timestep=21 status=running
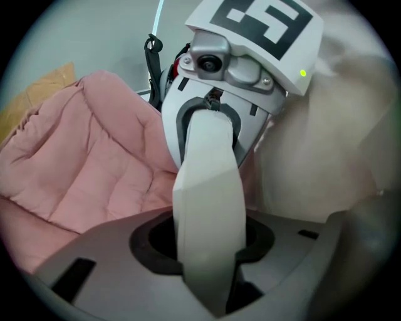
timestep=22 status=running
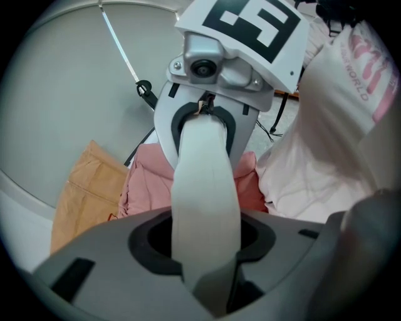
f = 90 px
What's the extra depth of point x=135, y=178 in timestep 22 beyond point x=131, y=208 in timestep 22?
Approximately 6.2 centimetres.

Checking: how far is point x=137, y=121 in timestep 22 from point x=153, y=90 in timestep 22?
Approximately 48.4 centimetres.

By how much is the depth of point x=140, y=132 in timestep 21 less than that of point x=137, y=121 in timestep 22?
68.6 centimetres.

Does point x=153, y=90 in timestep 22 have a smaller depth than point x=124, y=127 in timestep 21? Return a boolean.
False

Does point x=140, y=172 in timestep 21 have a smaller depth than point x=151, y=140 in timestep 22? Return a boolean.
True

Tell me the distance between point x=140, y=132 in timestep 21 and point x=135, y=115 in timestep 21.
Approximately 5.4 centimetres.

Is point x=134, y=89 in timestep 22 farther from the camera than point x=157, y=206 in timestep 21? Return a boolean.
True

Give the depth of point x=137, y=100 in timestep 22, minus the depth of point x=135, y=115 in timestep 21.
63.2 centimetres.

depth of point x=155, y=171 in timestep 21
Approximately 32.7 centimetres.

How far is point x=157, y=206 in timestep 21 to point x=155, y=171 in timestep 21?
Approximately 12.1 centimetres.

